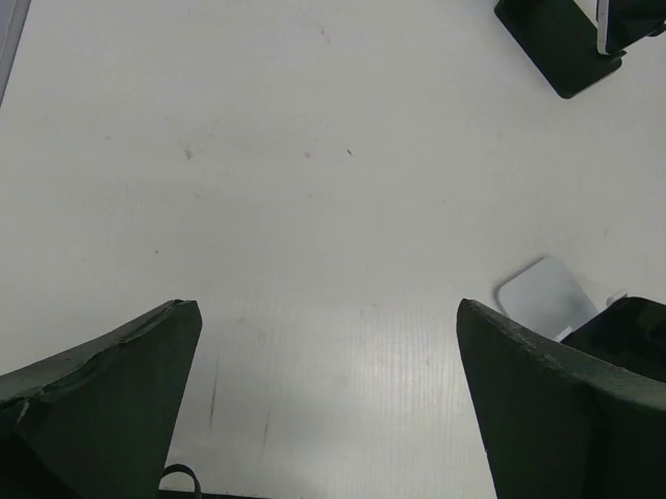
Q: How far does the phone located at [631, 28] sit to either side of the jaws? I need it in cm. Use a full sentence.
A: Measured left/right from the fingertips, the phone located at [631, 28] sits 23.5 centimetres to the right.
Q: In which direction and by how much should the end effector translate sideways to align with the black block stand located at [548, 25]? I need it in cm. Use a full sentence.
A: The side offset from the fingertips to the black block stand works out to 20.5 centimetres to the right.
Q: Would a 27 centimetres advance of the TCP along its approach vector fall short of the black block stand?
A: Yes.
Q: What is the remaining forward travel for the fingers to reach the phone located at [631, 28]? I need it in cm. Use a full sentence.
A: Moving straight along its axis, the tool tip reaches the level of the phone located at [631, 28] after 27.8 centimetres.
